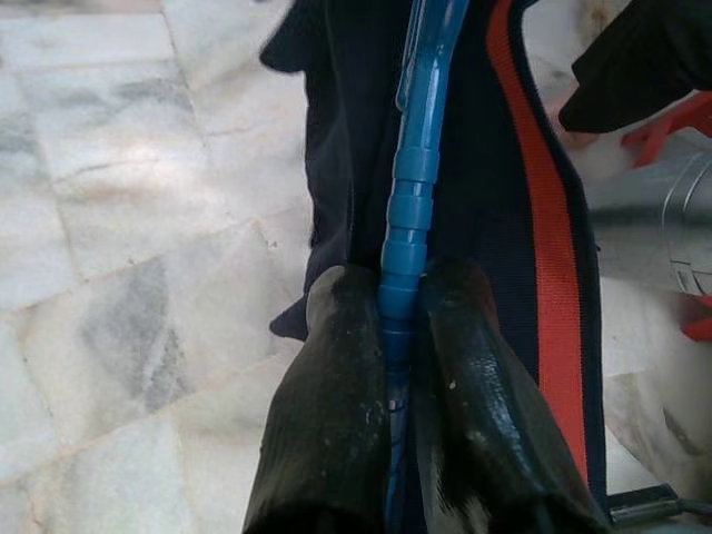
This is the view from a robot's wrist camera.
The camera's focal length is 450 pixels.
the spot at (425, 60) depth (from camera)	8.8 centimeters
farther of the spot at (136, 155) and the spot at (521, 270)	the spot at (136, 155)
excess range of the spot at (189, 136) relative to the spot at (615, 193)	50.5 centimeters
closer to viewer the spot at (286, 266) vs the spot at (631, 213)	the spot at (631, 213)
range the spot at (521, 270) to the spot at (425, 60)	5.4 centimeters
